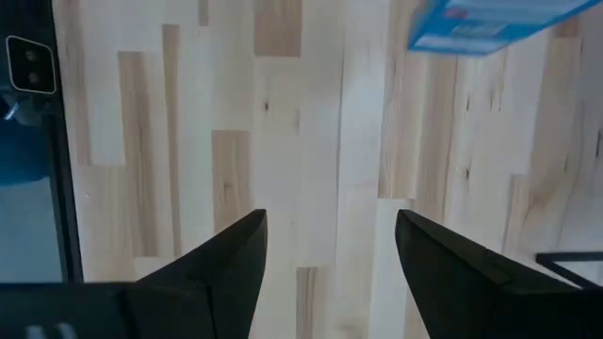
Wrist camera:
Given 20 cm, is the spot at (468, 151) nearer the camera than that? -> No.
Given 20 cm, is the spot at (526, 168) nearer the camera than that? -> No.
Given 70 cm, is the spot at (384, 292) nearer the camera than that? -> Yes.
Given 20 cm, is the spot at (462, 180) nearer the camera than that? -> No.
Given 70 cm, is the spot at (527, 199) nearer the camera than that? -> Yes.
